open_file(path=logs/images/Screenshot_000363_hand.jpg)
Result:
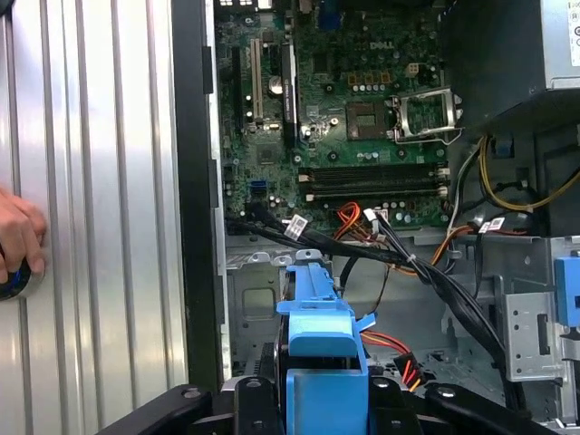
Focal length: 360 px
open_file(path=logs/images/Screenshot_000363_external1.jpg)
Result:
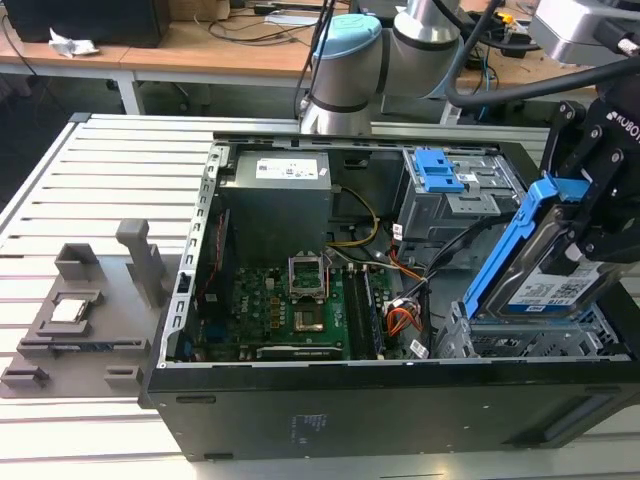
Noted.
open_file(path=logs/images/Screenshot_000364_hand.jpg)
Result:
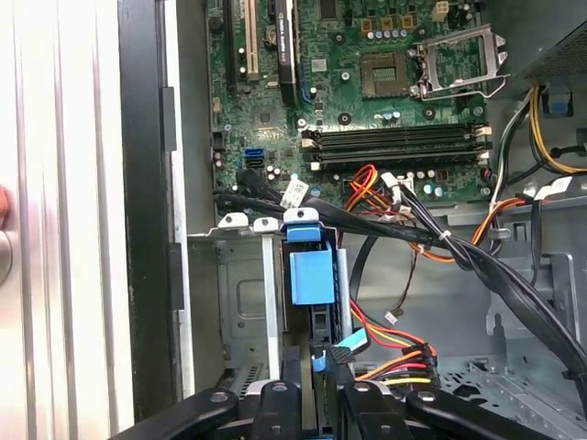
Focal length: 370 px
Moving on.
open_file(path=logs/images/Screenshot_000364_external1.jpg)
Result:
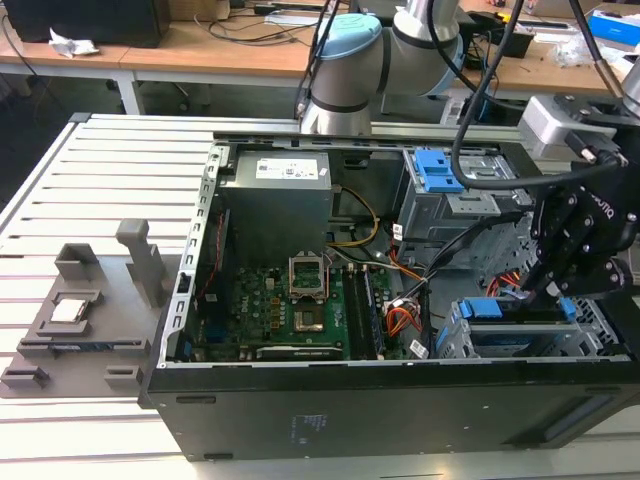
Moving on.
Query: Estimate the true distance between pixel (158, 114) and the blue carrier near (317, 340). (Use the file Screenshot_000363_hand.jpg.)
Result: About 0.378 m
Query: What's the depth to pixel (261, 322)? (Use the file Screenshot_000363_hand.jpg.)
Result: About 0.400 m
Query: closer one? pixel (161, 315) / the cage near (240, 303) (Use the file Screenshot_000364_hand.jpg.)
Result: Pixel (161, 315)
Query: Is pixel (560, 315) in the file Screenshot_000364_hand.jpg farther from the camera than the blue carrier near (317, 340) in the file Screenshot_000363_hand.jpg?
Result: Yes
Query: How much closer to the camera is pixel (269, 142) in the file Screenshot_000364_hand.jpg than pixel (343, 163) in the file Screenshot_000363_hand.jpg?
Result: 0.065 m
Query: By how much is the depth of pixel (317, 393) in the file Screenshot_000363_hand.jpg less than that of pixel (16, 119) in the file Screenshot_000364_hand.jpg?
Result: 0.253 m
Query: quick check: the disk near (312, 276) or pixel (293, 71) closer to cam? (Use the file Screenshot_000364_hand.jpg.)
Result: The disk near (312, 276)
